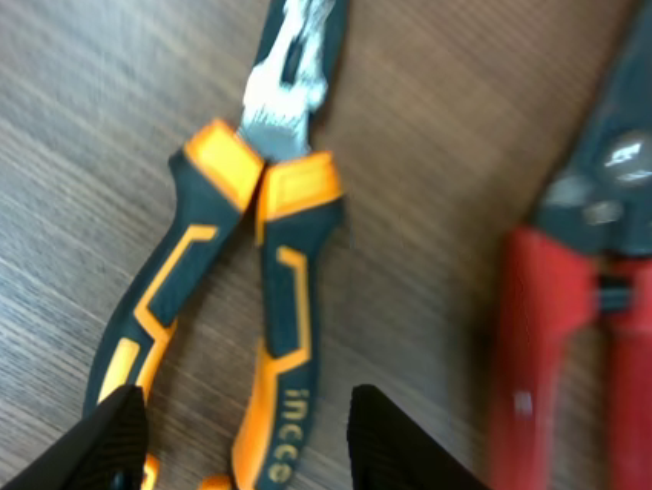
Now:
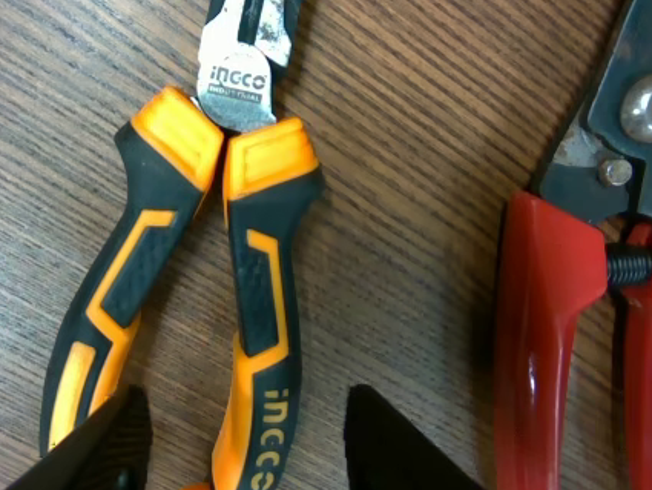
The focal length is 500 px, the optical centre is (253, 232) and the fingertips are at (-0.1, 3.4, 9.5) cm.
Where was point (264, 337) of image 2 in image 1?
[288, 342]
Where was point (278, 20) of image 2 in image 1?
[315, 70]
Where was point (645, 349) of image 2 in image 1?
[627, 372]
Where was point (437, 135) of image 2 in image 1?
[450, 172]
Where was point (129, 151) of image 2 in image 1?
[182, 174]
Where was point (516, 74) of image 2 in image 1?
[514, 125]
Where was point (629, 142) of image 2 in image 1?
[617, 186]
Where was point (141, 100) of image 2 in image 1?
[190, 130]
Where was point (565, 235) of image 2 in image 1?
[557, 265]
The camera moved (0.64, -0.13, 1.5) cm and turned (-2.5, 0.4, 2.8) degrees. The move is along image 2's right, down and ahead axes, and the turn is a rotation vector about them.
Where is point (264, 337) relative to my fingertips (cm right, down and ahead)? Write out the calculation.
In image 1: (288, 342)
Lens distortion: small
With the camera's turn undone = (288, 342) rotated by (2.5, -0.4, -2.8) degrees = (289, 318)
Parallax in x = 289 − 264 = 25 px
Pixels from centre = 289 − 253 = 36 px
Depth = (focal length × move right − pixels from centre × move ahead) / parallax = (500 × 0.64 − 36 × 1.5) / 25 = (320 − 54) / 25 = 266 / 25 = 10.6 cm
Right of the camera = (x − centre x) × depth / focal length = (264 − 253) × 10.6 / 500 = 0.2 cm
Down from the camera = (y − centre y) × depth / focal length = (337 − 232) × 10.6 / 500 = 2.2 cm
Offset = (right, down, depth) − fingertips = (0.2, 2.2, 10.6) − (-0.1, 3.4, 9.5) = (0.3, -1.2, 1.1) cm
Is that point where the fingertips would close? maybe
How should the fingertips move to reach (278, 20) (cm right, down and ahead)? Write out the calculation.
In image 1: (315, 70)
Lens distortion: small
With the camera's turn undone = (315, 70) rotated by (2.5, -0.4, -2.8) degrees = (304, 43)
Parallax in x = 304 − 278 = 26 px
Pixels from centre = 304 − 253 = 51 px
Depth = (focal length × move right − pixels from centre × move ahead) / parallax = (500 × 0.64 − 51 × 1.5) / 26 = (320 − 76.5) / 26 = 243.5 / 26 = 9.4 cm
Right of the camera = (x − centre x) × depth / focal length = (278 − 253) × 9.4 / 500 = 0.5 cm
Down from the camera = (y − centre y) × depth / focal length = (20 − 232) × 9.4 / 500 = -4.0 cm
Offset = (right, down, depth) − fingertips = (0.5, -4.0, 9.4) − (-0.1, 3.4, 9.5) = (0.6, -7.4, -0.1) cm
Is that point where the fingertips would close? no
